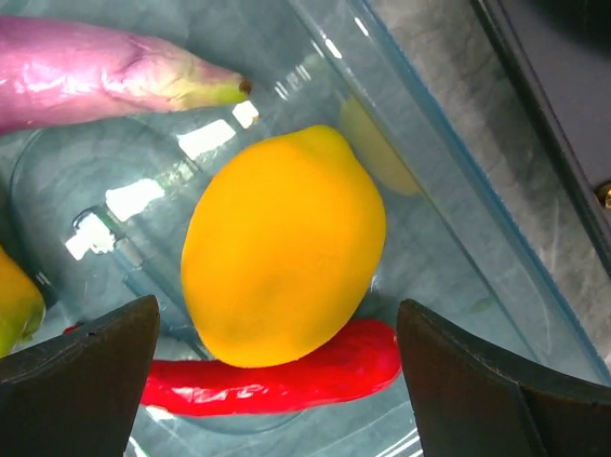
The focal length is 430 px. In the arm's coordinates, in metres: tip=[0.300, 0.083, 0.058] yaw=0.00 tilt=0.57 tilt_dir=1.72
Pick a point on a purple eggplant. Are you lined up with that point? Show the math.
Purple eggplant: at (11, 72)
Where the gripper would land: (274, 309)
Error right in the image ≈ -0.088 m
Error up in the image ≈ 0.079 m
Image right, in the arm's axes = (cos(yaw), sin(yaw)) = (cos(0.00), sin(0.00)) = (1.000, 0.000)
Image up, in the arm's axes = (-sin(yaw), cos(yaw)) = (0.000, 1.000)
Move = error right × image right + error up × image up = -0.088 × (1.000, 0.000) + 0.079 × (0.000, 1.000) = (-0.088, 0.079) m
Goal = tip + move = (0.300, 0.083) + (-0.088, 0.079) = (0.212, 0.162) m
Distance to move = √((-0.088)² + 0.079²) = 0.118 m
Lined up (within 0.02 m)? 0.118 ≥ 0.02, so no
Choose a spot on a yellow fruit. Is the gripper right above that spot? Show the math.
Yellow fruit: at (284, 242)
Where the gripper would land: (274, 309)
Error right in the image ≈ 0.005 m
Error up in the image ≈ 0.026 m
Image right, in the arm's axes = (cos(yaw), sin(yaw)) = (cos(0.00), sin(0.00)) = (1.000, 0.000)
Image up, in the arm's axes = (-sin(yaw), cos(yaw)) = (0.000, 1.000)
Move = error right × image right + error up × image up = 0.005 × (1.000, 0.000) + 0.026 × (0.000, 1.000) = (0.005, 0.026) m
Goal = tip + move = (0.300, 0.083) + (0.005, 0.026) = (0.305, 0.109) m
Distance to move = √(0.005² + 0.026²) = 0.026 m
Lined up (within 0.02 m)? 0.026 ≥ 0.02, so no
